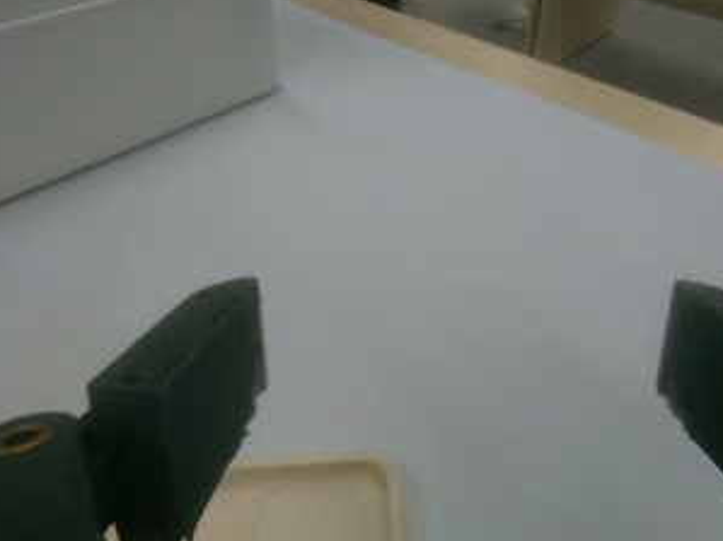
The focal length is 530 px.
What is the distance between the camera and the white bin at (x=85, y=90), in mm?
332mm
What is the distance between the camera and the point at (x=47, y=288), in mm?
289mm
What is the distance between the camera and the point at (x=571, y=170), in mm?
328mm
What is the distance between the camera and the point at (x=153, y=414), in mm?
66mm
What is the distance between the camera and the point at (x=525, y=365), in mm?
232mm
